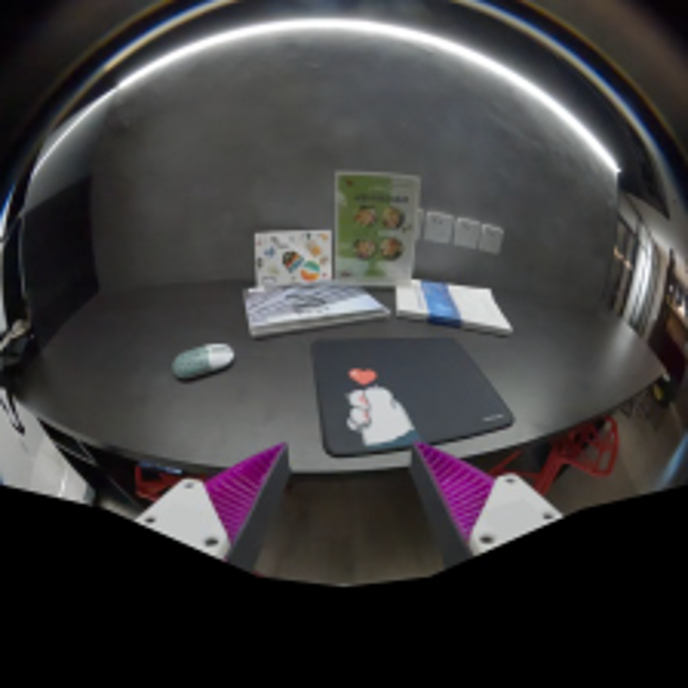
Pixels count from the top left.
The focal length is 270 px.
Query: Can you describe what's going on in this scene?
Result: A gripper with purple ridged fingers is open in front of a dark table. On the table are a two-tone mouse, a black pad with a white paw and a red heart on it, and some flat printed items, with two upright cards behind them. A dark grey wall with a curved strip of light stands at the back.
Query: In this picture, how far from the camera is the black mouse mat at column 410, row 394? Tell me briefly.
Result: 38.8 centimeters from the camera.
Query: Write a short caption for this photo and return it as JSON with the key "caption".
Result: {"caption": "A dark desk with a computer mouse, a mouse pad and printed items, seen from above a gripper"}
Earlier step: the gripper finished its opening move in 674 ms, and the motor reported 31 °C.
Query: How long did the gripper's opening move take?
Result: The opening move took 674 ms.
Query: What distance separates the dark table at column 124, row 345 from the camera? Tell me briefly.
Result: 42.8 centimeters.
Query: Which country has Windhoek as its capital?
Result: Windhoek is the capital of Namibia.
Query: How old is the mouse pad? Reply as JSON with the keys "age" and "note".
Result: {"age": null, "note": "The photo doesn't show how old the mouse pad is, so I can't tell."}
